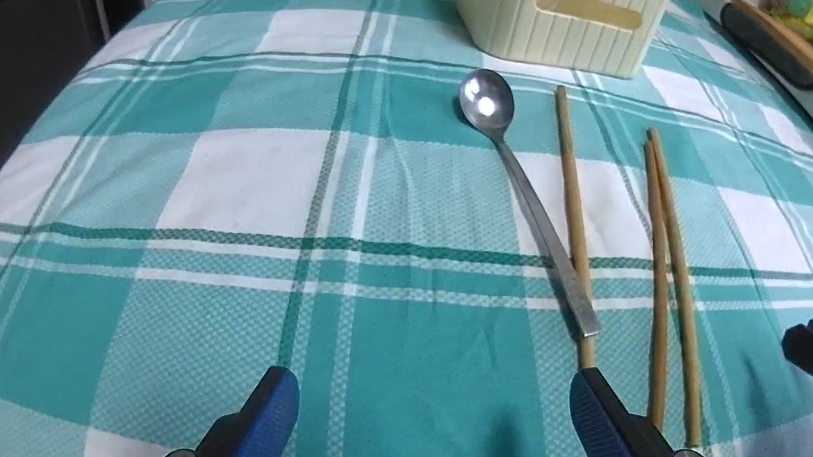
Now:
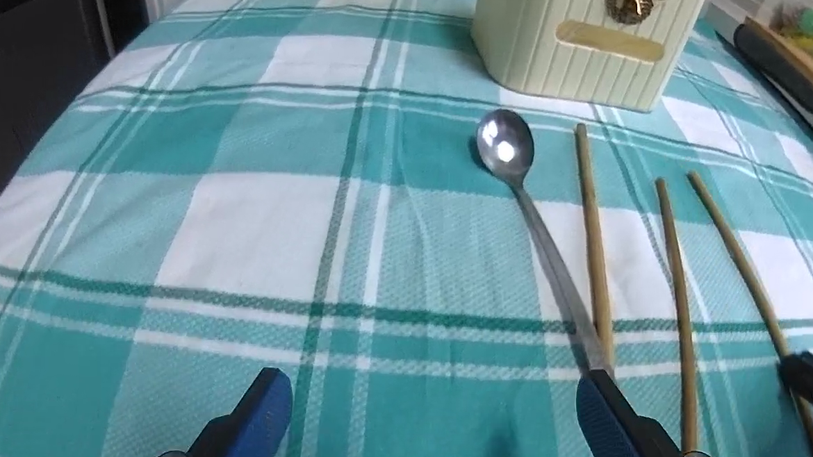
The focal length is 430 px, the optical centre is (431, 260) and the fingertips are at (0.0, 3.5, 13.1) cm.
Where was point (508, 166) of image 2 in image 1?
[489, 120]
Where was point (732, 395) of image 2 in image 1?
[711, 334]
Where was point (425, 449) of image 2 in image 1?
[408, 369]
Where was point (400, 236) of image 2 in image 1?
[386, 180]
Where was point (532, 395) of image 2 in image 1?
[511, 321]
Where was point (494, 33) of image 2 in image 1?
[477, 5]
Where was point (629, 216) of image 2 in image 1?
[606, 167]
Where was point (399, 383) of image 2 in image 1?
[384, 307]
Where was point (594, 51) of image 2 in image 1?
[573, 19]
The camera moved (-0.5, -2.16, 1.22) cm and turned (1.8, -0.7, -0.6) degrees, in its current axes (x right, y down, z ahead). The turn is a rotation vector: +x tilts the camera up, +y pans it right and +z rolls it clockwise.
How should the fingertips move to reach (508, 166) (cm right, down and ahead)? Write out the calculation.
Match in image 1: (489, 120)
Lens distortion: too large to triangulate
Depth ≈ 23.0 cm
Right of the camera ≈ 4.2 cm
Down from the camera ≈ -5.2 cm
From the fingertips = (right, down, depth) − fingertips = (4.2, -5.2, 23.0) − (0.0, 3.5, 13.1) = (4.2, -8.7, 9.9) cm
Would closing now pinch that exact spot? no
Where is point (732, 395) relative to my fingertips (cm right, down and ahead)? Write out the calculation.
Match in image 1: (711, 334)
Lens distortion: too large to triangulate
Depth ≈ 16.4 cm
Right of the camera ≈ 14.6 cm
Down from the camera ≈ 6.6 cm
From the fingertips = (right, down, depth) − fingertips = (14.6, 6.6, 16.4) − (0.0, 3.5, 13.1) = (14.6, 3.1, 3.3) cm
Would closing now pinch that exact spot? no
